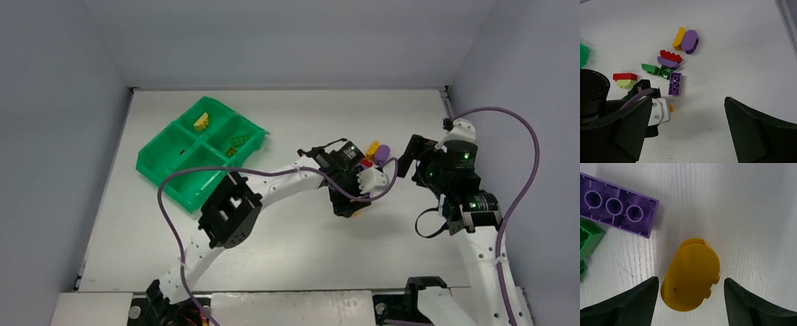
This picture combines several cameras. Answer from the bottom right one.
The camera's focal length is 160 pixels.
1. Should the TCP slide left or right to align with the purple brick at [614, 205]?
Left
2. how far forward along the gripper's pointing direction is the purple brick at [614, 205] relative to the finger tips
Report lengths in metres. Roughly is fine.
0.03m
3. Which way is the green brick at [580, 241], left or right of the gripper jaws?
Left
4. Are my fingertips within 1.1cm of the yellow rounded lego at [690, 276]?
Nope
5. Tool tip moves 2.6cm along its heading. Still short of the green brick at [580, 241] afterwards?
Nope
